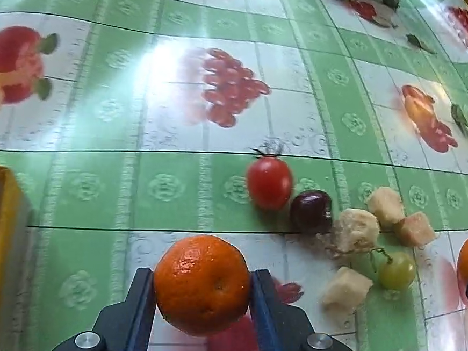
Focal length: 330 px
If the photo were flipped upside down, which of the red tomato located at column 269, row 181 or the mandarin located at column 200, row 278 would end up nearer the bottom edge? The red tomato.
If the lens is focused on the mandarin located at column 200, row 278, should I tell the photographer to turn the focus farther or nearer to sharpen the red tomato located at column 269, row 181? Farther.
